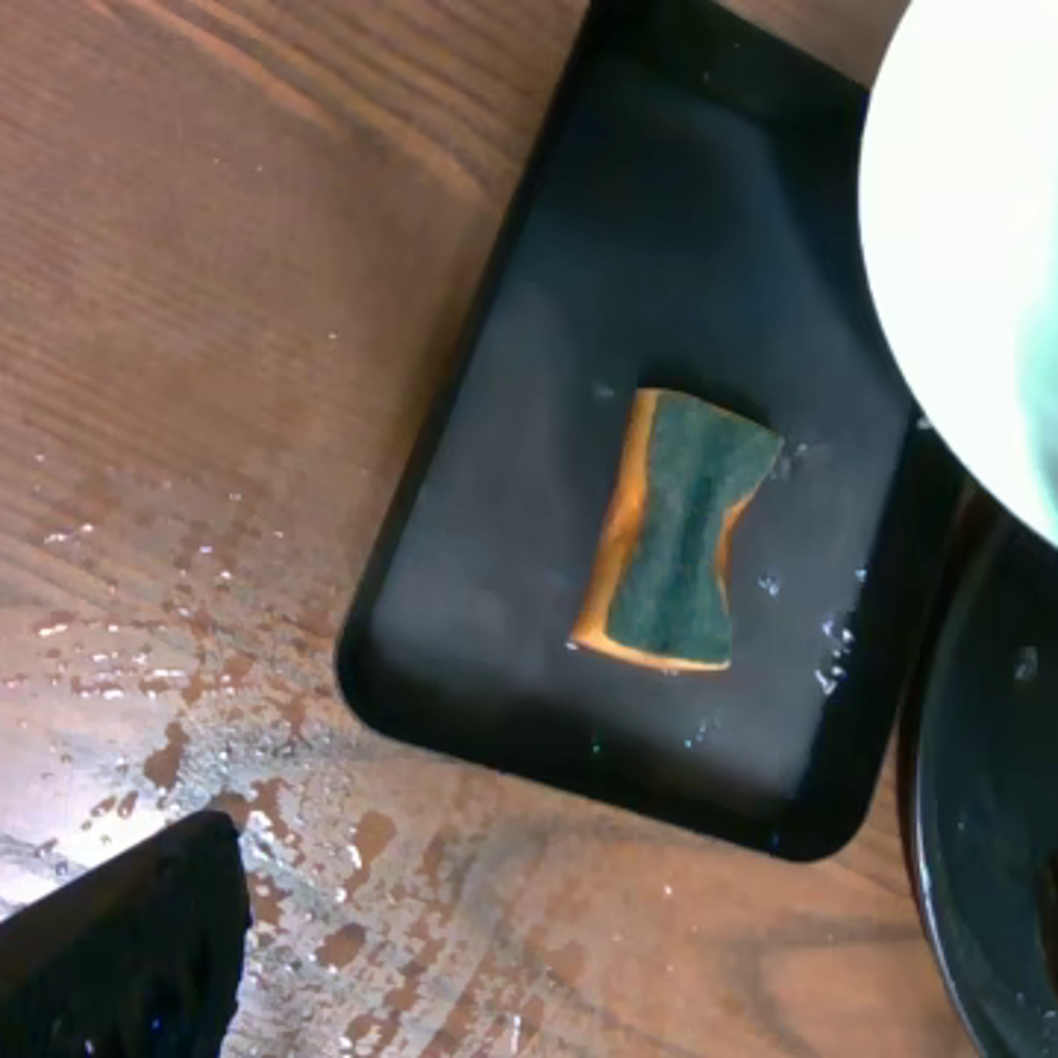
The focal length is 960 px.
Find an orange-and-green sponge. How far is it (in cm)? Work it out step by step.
Pixel: (686, 539)
Opposite edges: (644, 666), (713, 408)
Span in pixels = √((713 - 644)² + (666 - 408)²) = 267 px
Physical span ≈ 9.1 cm
Depth = focal length × physical span / span in pixels = 960 × 9.1 / 267 = 32.7 cm
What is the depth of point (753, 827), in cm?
35.6
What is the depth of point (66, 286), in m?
0.299
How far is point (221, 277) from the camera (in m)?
0.313
